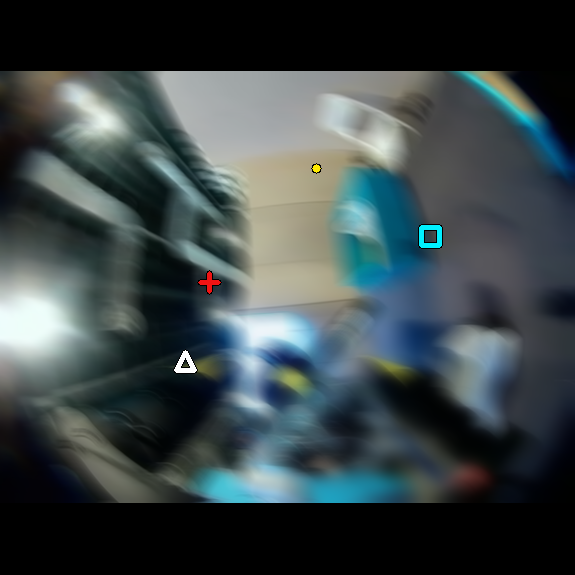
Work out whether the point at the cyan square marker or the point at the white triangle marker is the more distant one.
the point at the white triangle marker
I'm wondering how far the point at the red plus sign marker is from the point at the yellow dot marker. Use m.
around 4.63 meters
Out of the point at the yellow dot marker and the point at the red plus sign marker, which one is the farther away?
the point at the red plus sign marker
